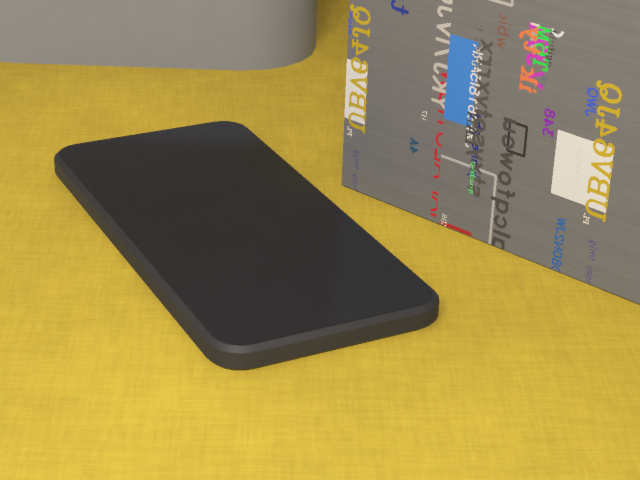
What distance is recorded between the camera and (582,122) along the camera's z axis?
1.490 ft

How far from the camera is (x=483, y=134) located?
0.481 m

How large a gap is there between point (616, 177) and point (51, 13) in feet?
0.878

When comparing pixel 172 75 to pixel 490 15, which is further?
pixel 172 75

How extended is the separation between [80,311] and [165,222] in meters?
0.049

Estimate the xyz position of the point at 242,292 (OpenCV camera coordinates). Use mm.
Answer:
(-23, 15, 445)

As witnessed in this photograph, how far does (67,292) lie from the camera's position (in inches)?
18.03

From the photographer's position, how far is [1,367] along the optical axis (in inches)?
16.51

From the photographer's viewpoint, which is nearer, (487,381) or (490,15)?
(487,381)

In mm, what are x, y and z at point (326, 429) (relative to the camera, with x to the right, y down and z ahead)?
(2, 49, 398)

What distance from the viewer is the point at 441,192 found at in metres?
0.501

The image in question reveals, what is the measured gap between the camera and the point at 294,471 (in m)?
0.381

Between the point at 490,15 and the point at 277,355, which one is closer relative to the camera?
the point at 277,355

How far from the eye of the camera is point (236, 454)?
386 millimetres

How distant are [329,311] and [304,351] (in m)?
0.016

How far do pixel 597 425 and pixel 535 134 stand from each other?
4.08 inches

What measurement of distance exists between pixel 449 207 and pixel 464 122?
1.23 inches

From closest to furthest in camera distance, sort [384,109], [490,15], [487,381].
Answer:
[487,381], [490,15], [384,109]

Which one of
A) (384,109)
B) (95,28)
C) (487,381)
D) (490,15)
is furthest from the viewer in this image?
(95,28)

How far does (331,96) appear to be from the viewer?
606 mm

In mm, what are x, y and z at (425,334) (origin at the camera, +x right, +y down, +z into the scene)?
(31, 27, 443)

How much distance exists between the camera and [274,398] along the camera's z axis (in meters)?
0.410

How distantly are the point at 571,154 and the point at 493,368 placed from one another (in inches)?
2.96
